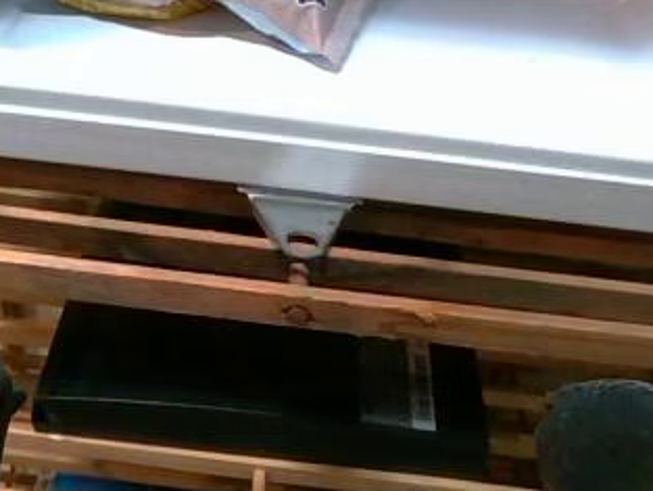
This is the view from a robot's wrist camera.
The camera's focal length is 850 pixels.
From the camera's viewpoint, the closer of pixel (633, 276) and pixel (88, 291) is pixel (88, 291).
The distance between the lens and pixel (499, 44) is 428 millimeters.
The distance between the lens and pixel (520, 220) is 373 millimeters.
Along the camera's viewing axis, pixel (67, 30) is 373 millimeters out.
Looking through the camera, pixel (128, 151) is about 340 millimeters away.
